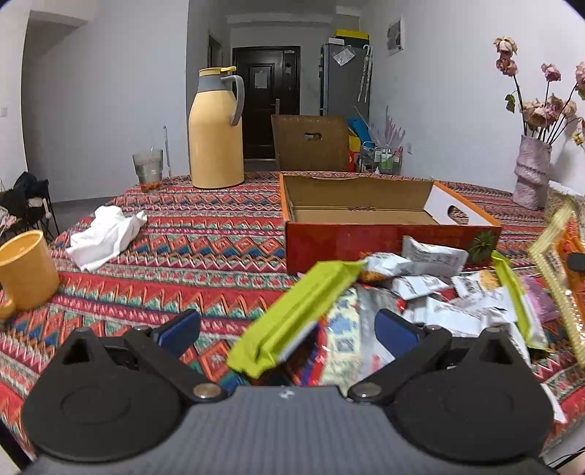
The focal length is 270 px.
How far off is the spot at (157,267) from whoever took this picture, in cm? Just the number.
34.0
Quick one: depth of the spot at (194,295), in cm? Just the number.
29.2
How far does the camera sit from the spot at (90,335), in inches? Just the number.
2.9
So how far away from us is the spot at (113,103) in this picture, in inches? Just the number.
89.6
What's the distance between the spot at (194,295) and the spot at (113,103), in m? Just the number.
3.143
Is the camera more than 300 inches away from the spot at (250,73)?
Nope.
